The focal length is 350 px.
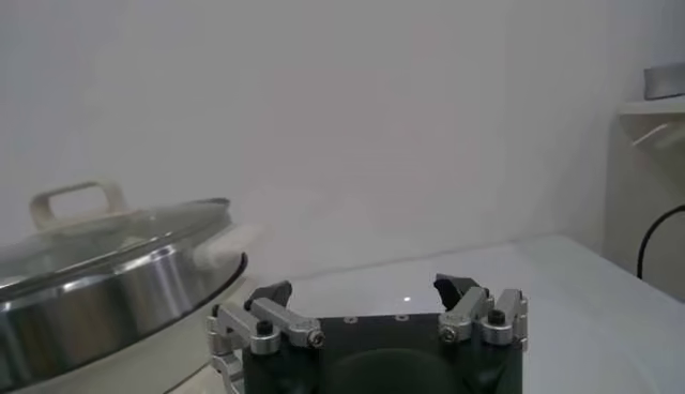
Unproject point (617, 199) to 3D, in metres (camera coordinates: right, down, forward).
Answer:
(0.498, -0.008, 0.640)

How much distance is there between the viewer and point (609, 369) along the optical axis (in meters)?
0.332

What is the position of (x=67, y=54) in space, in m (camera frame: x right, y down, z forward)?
(-0.506, -0.273, 0.636)

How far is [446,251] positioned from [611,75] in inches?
15.89

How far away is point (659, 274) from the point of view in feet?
2.095

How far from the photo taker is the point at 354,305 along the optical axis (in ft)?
1.876

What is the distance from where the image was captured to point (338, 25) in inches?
22.82

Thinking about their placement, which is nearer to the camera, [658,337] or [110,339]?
[110,339]

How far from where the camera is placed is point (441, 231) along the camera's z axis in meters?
0.676

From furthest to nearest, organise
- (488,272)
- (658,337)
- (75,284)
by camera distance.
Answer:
(488,272)
(658,337)
(75,284)

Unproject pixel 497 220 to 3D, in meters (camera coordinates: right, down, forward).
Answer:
(0.286, 0.030, 0.663)

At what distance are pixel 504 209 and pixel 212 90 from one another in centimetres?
57.5

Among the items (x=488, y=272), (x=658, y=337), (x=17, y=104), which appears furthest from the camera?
(x=17, y=104)

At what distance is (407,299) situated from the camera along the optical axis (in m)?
0.554

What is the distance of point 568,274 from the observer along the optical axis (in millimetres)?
521

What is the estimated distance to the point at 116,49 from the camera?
2.057 ft

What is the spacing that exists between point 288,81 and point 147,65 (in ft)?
0.848

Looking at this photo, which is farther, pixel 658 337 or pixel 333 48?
pixel 333 48

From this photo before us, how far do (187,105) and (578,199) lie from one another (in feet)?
2.417

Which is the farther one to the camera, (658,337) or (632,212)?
(632,212)

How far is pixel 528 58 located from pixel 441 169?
0.744 ft

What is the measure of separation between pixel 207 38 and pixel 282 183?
0.921 ft

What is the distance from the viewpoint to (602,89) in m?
0.582
